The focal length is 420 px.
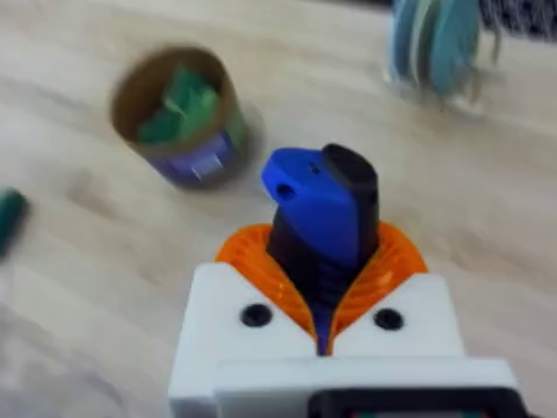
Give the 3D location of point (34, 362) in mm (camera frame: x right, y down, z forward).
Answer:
(-259, 164, 477)

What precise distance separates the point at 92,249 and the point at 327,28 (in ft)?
1.400

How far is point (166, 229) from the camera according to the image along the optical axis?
514 millimetres

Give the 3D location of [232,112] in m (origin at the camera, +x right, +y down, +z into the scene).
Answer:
(-0.049, -0.105, 0.464)

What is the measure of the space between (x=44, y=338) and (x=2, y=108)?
0.371 meters

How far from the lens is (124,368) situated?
452 millimetres

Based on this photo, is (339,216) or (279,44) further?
(279,44)

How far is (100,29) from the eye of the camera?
27.24 inches

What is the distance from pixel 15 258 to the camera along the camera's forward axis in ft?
1.775

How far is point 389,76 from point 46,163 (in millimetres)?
470

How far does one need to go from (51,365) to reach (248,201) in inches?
10.66

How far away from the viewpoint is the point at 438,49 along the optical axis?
426mm

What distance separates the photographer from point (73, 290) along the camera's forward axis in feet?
1.656

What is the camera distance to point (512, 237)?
0.423 m

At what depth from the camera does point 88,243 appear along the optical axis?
528 mm

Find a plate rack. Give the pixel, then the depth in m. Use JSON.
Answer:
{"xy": [469, 105], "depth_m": 0.484}

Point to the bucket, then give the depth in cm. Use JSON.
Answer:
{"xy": [186, 116], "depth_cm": 46.0}

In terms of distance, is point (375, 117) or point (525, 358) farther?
point (375, 117)

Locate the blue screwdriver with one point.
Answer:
(319, 209)

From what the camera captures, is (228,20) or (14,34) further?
(14,34)
